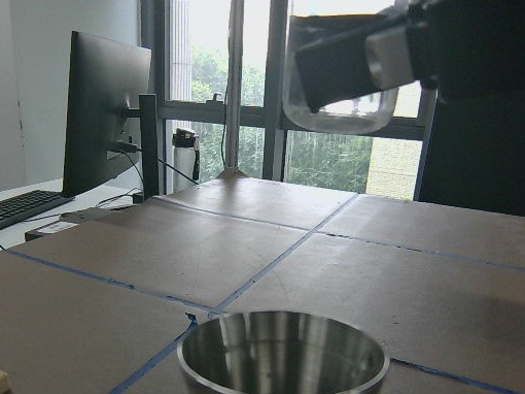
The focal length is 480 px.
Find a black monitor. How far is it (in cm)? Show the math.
Pixel: (109, 71)
Edge pixels: (102, 183), (111, 40)
Apparent size = √((111 − 102)² + (183 − 40)²) = 143 px
True size ≈ 31.3 cm
Depth = focal length × true size / apparent size = 480 × 31.3 / 143 = 105.1 cm
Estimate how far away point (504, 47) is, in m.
0.124
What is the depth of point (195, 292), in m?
0.669
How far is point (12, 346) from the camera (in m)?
0.518
